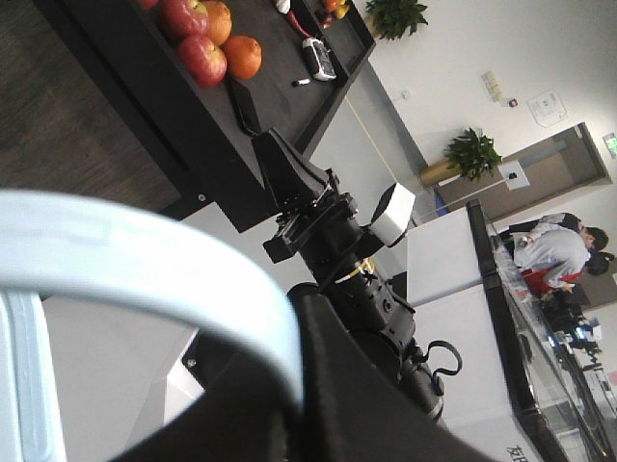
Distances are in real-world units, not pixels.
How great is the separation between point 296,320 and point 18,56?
1.007 meters

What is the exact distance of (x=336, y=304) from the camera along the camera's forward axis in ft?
1.543

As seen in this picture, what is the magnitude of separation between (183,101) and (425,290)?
253.0 cm

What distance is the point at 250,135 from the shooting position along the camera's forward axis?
1.065m

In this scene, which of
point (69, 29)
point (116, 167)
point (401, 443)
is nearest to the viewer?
point (401, 443)

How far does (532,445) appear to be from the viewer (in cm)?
201.7

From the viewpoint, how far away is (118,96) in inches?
35.35

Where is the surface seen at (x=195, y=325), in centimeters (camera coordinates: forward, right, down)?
(7.5, -1.6, 1.8)

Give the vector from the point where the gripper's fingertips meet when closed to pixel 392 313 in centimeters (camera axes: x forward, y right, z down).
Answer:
(33.5, 9.0, 6.6)

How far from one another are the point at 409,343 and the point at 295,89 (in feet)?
4.053

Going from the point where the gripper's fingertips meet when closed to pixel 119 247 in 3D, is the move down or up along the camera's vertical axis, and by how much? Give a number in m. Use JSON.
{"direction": "up", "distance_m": 0.025}

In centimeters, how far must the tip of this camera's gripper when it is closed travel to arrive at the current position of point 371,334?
33.5

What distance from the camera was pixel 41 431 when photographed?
0.237 meters

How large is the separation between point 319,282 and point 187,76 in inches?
22.10

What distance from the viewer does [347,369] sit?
0.083 m

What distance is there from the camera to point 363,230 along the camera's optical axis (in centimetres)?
43.3

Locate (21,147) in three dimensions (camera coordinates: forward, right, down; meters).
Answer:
(0.992, -0.571, -0.136)

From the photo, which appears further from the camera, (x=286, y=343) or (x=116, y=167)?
(x=116, y=167)

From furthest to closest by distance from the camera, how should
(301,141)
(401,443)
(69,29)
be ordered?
(301,141) → (69,29) → (401,443)

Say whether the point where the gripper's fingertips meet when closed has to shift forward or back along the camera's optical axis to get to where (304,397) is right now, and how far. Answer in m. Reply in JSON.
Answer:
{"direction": "back", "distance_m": 0.025}

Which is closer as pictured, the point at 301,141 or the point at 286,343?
the point at 286,343

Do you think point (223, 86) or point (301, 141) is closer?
point (223, 86)

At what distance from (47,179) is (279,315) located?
1.055 meters

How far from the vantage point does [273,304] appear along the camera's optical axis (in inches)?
4.03

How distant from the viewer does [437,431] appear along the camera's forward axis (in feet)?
0.215

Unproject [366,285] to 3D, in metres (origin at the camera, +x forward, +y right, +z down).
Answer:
(0.439, 0.064, 0.067)

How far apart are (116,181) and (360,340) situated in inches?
27.92
